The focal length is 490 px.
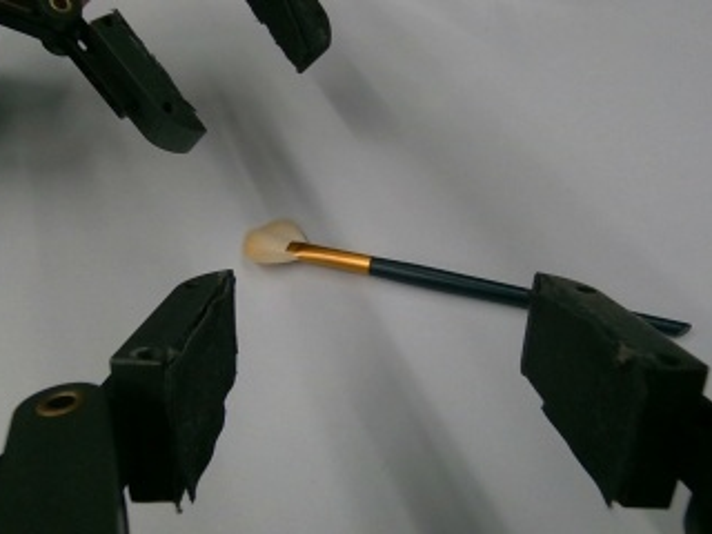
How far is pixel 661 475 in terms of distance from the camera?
0.072 m

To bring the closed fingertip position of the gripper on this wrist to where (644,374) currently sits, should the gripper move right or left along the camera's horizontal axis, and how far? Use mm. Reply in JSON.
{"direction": "right", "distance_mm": 36}

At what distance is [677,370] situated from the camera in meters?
0.067

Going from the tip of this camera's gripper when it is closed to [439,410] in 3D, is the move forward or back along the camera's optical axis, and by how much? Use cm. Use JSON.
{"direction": "forward", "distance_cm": 4.6}

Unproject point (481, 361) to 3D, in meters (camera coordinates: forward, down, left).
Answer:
(0.166, 0.032, -0.042)

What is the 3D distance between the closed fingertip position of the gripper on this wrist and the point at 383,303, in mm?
71

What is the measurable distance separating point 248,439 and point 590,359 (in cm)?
11.9

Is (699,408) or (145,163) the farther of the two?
(145,163)

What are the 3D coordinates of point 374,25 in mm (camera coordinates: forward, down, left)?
(282, -141, -11)

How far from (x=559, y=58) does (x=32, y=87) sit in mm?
318

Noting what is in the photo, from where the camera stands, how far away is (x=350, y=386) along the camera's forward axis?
167 millimetres

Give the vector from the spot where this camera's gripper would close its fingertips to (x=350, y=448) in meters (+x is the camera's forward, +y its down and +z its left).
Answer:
(0.043, 0.052, 0.005)

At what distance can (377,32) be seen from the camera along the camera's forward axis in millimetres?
278

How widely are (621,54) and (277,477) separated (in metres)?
0.245

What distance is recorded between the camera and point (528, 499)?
0.142 m

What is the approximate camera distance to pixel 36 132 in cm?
27.8

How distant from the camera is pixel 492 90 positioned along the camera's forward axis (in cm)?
23.7

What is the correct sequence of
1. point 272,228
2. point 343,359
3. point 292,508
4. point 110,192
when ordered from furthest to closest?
point 110,192, point 272,228, point 343,359, point 292,508

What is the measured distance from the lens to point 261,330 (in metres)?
0.184

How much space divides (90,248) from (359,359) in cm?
14.2

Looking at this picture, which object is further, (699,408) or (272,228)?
(272,228)

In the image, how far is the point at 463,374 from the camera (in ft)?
0.539

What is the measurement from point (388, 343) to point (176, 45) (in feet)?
0.819

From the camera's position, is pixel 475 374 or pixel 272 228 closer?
pixel 475 374

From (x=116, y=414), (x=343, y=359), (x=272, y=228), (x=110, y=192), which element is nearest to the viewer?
(x=116, y=414)

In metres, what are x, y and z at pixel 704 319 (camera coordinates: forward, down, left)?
(0.165, 0.017, -0.115)

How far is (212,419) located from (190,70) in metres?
0.263
